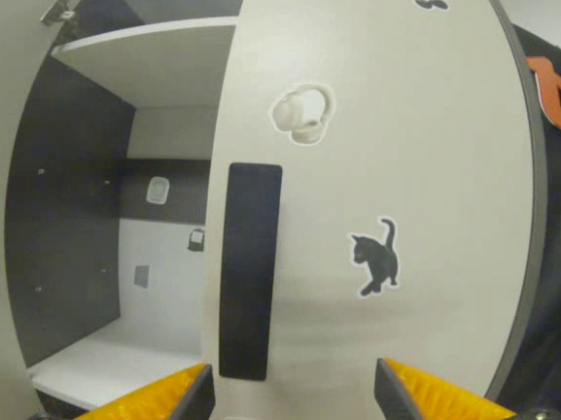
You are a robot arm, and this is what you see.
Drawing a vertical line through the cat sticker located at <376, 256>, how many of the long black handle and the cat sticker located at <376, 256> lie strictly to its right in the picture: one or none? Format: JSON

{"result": "none"}

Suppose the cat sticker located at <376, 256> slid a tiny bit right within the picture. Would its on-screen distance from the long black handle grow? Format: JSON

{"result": "yes"}

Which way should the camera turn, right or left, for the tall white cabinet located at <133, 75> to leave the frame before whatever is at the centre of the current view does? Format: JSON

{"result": "right"}

